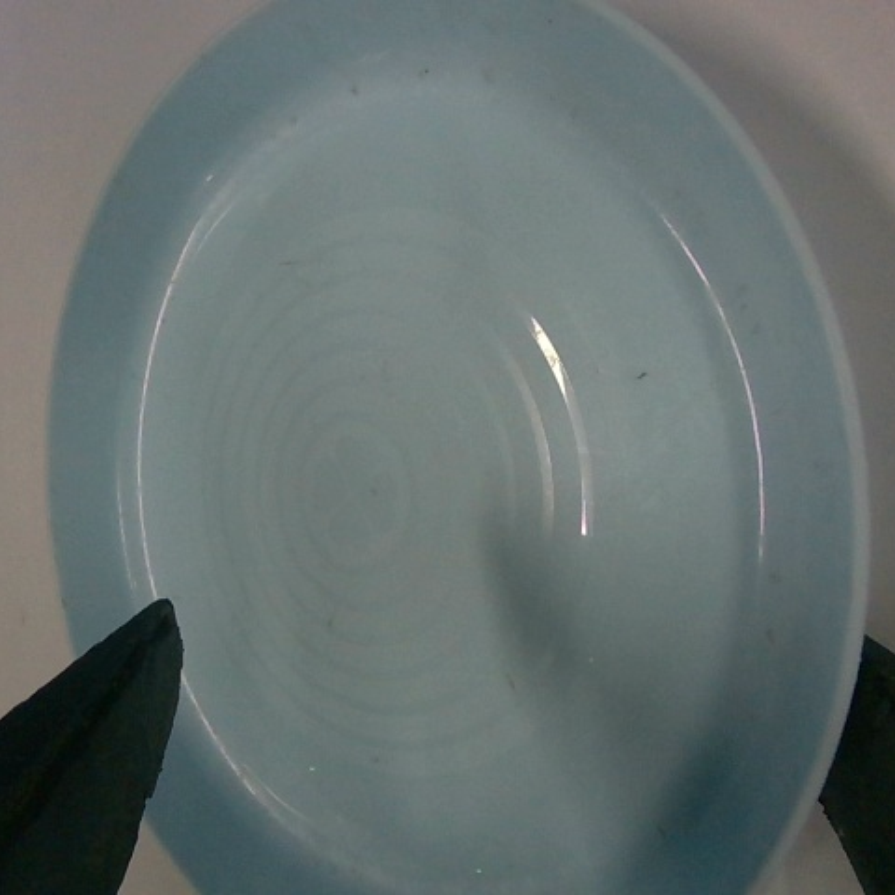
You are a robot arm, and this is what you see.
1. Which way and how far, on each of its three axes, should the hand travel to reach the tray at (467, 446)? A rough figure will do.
0 cm left, 1 cm up and 4 cm forward
